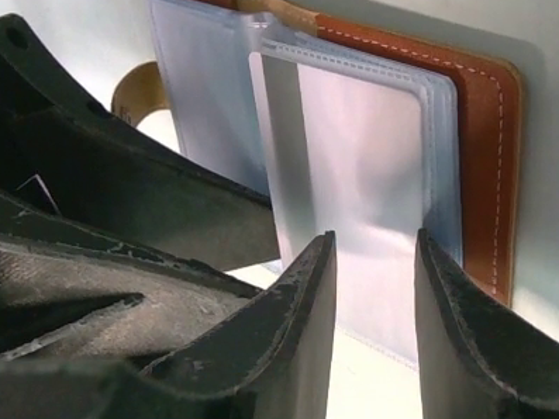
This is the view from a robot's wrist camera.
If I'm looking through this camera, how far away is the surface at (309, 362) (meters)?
Estimated at 0.092 m.
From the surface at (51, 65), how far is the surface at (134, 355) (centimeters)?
They're about 9.9 cm apart.
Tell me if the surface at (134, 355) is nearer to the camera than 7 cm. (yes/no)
no
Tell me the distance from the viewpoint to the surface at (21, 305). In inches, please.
Roughly 6.8 in.
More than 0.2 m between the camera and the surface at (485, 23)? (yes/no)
no
